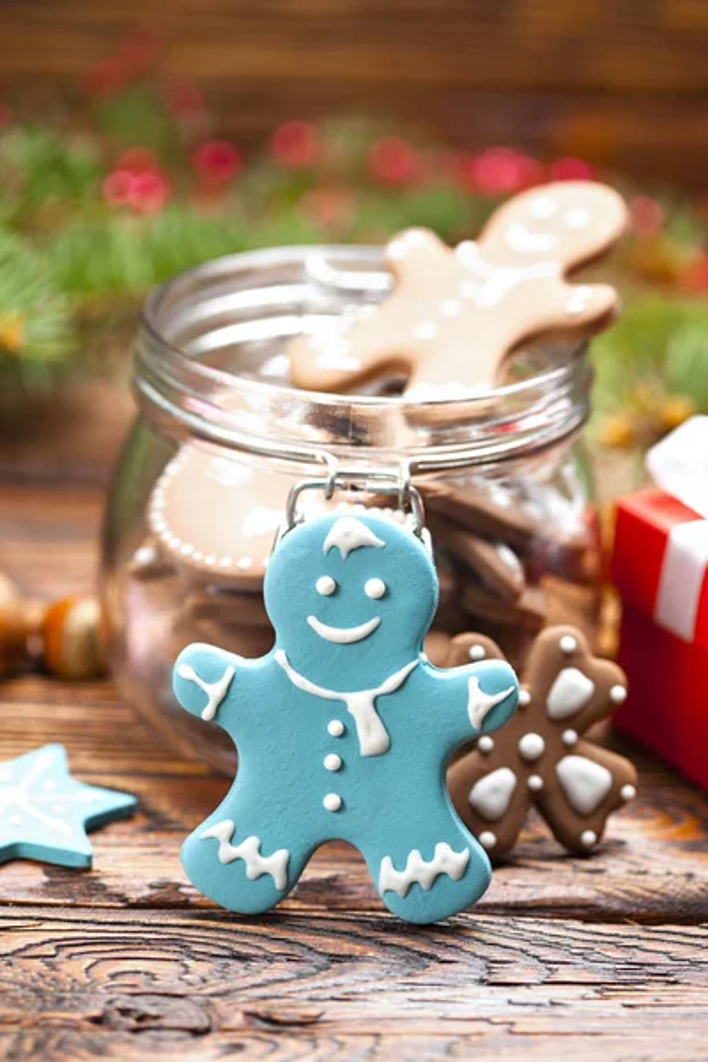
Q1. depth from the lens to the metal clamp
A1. 51.1 centimeters.

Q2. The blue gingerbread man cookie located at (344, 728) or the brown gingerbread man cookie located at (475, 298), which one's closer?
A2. The blue gingerbread man cookie.

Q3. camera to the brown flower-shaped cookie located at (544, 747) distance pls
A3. 52.1 centimeters.

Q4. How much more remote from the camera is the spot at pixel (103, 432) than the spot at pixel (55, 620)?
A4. 16.6 centimeters.

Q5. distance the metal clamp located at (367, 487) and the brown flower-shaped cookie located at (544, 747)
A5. 7.7 centimeters.

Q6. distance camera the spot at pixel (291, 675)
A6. 48.5 centimeters.

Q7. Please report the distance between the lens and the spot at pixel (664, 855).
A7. 53.2 centimeters.

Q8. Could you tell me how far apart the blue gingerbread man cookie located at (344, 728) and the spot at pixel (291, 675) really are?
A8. 1.7 centimeters.

